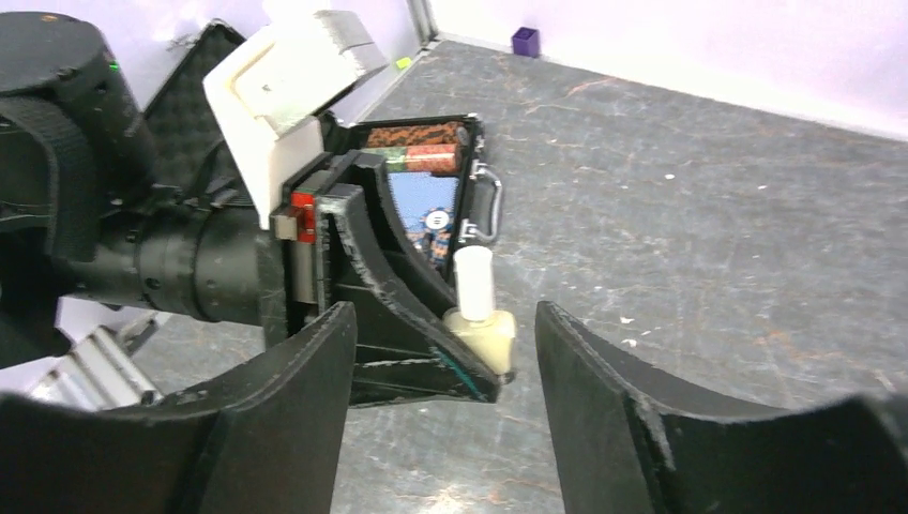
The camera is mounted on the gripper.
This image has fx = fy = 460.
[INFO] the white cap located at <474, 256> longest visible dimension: 3.5 centimeters
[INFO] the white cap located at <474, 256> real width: 1.6 centimeters
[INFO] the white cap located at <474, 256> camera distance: 19.8 centimeters
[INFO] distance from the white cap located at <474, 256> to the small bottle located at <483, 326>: 3.4 centimeters
